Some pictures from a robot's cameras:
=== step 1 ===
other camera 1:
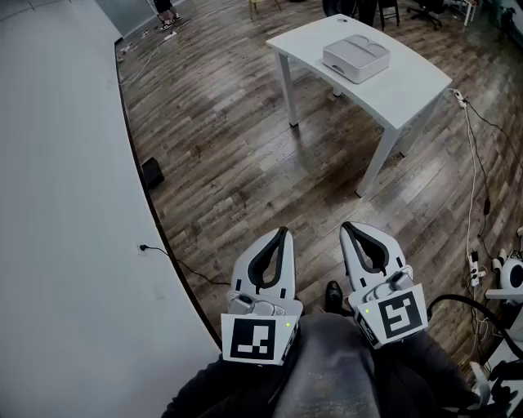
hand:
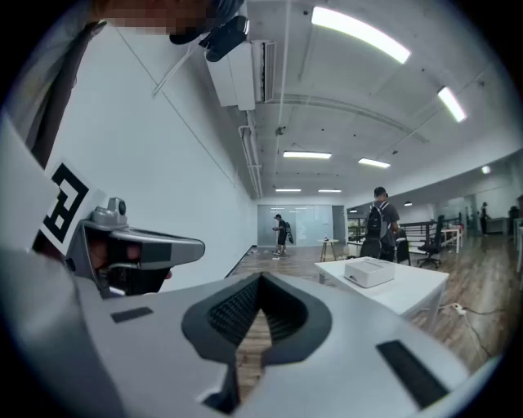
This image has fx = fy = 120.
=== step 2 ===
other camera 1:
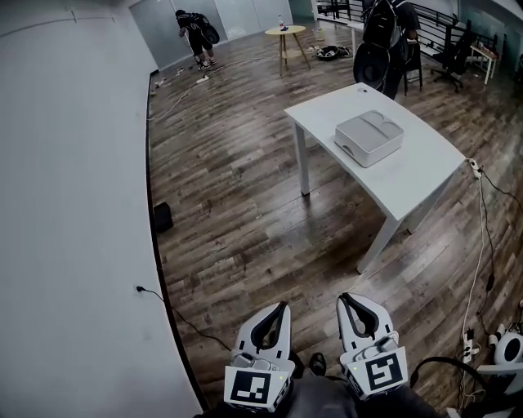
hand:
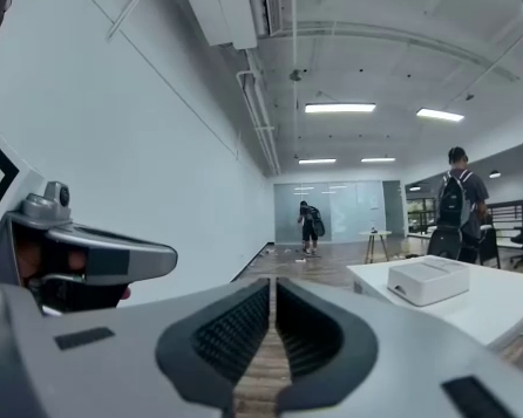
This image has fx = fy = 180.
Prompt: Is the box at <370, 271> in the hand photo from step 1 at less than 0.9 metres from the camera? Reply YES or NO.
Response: YES

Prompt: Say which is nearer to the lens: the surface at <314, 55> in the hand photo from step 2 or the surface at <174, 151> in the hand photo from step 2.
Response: the surface at <174, 151> in the hand photo from step 2

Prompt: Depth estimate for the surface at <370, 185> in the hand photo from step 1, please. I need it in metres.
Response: roughly 4.24 metres

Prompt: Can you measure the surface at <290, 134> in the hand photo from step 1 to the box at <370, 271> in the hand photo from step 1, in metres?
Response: roughly 3.62 metres

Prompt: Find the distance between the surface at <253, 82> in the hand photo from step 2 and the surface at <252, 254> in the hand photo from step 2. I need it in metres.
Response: roughly 3.44 metres

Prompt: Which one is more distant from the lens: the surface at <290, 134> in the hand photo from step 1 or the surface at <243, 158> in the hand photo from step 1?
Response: the surface at <243, 158> in the hand photo from step 1

